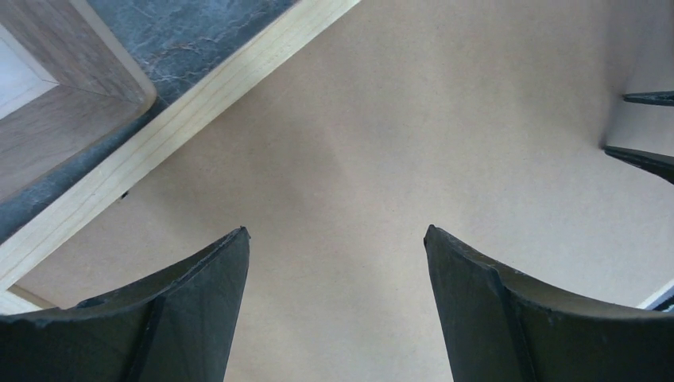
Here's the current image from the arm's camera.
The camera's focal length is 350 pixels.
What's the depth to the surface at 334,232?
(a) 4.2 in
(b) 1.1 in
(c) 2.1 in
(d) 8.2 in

(d) 8.2 in

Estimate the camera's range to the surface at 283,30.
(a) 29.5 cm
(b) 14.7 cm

(b) 14.7 cm

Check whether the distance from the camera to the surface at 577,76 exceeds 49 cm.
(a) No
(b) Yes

(a) No

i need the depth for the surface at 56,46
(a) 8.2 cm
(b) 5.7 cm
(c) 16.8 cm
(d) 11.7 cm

(d) 11.7 cm

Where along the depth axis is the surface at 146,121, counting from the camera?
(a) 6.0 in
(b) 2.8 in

(a) 6.0 in

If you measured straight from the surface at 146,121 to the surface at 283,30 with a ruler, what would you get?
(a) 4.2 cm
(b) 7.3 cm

(b) 7.3 cm

